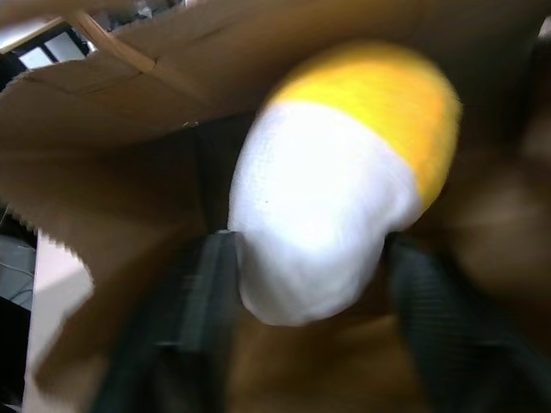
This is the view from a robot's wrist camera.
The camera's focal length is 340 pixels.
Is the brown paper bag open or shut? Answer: The brown paper bag is open.
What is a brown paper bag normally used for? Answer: It is normally used for carrying or holding items such as groceries.
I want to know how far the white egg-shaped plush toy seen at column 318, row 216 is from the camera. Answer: around 0.079 m
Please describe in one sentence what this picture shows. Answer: A soft, rounded white and yellow object is held between two dark, blurred gripper fingers over or inside an open brown paper bag.
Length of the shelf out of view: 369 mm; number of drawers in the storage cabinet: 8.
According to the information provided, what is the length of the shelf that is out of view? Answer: 369 mm
